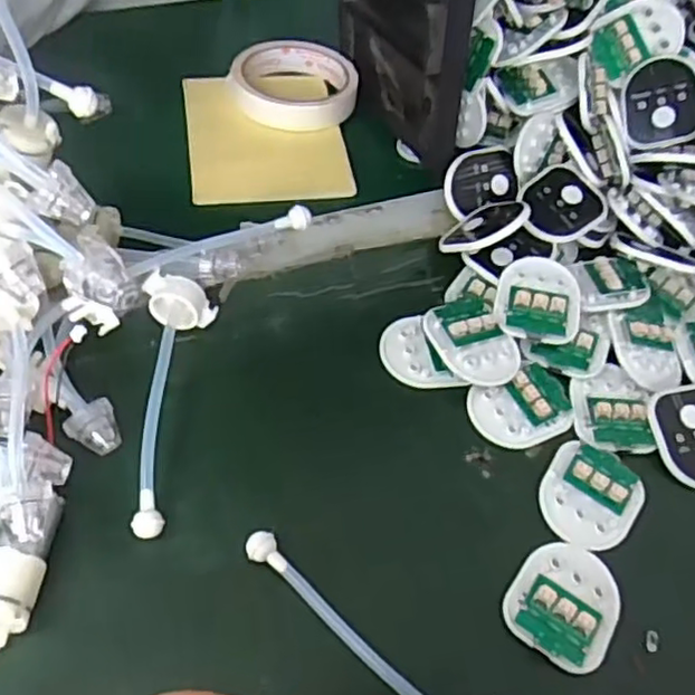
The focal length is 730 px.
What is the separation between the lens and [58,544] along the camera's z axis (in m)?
0.340

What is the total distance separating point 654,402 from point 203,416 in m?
0.252

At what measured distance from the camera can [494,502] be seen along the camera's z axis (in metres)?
0.382

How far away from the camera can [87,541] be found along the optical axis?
1.122 ft

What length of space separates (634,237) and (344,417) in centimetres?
22.6

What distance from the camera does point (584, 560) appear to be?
367 millimetres

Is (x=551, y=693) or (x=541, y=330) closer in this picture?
(x=551, y=693)

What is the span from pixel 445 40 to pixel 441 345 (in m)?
0.183

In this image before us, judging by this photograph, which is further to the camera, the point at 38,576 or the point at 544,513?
the point at 544,513

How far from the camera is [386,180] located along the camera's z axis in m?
0.520

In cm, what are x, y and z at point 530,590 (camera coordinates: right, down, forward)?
(8.8, 11.7, 35.1)

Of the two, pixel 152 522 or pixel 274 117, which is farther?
pixel 274 117

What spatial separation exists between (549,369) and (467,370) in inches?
2.22

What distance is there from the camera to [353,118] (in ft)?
1.815

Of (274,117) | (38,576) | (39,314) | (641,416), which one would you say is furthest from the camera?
(274,117)

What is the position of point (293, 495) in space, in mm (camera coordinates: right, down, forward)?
(-28, 76, 373)

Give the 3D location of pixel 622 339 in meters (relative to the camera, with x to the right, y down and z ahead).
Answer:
(0.164, -0.005, 0.433)

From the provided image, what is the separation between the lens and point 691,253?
492mm

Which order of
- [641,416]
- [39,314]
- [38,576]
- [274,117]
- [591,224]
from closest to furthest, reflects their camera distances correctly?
[38,576], [39,314], [641,416], [591,224], [274,117]

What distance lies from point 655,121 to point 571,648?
1.082 feet

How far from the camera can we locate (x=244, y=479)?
37.5 centimetres

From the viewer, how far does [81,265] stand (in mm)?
293

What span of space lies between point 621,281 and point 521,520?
0.536 ft
